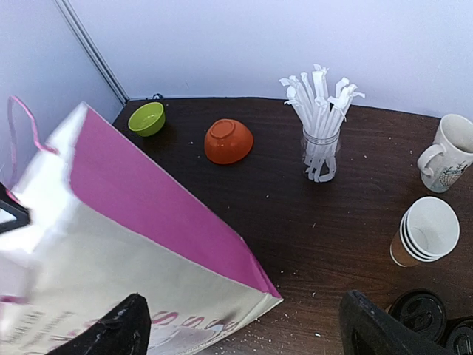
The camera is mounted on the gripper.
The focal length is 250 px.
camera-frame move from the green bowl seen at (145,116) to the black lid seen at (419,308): 50.6 cm to the right, 34.2 cm down and 47.2 cm back
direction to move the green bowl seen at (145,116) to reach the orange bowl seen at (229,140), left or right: right
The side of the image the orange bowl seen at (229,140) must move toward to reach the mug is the right.
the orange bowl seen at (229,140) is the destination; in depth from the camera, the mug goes farther
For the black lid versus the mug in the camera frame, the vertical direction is down.
